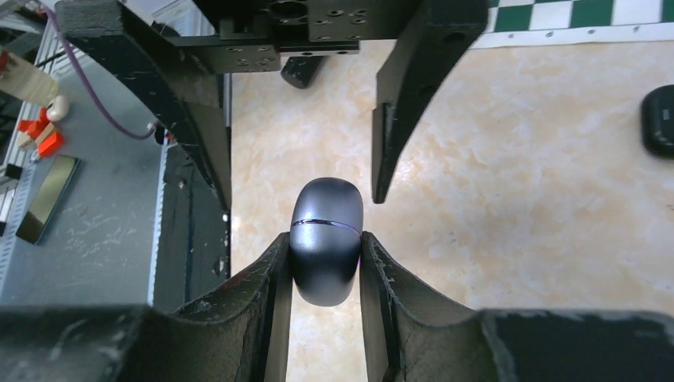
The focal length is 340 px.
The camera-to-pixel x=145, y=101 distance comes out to 14 cm.
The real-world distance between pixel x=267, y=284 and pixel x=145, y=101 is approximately 10 cm.
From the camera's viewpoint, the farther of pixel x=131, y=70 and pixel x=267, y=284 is pixel x=131, y=70.
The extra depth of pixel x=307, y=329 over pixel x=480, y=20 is 25 cm.
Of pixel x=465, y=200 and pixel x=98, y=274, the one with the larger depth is pixel x=98, y=274.
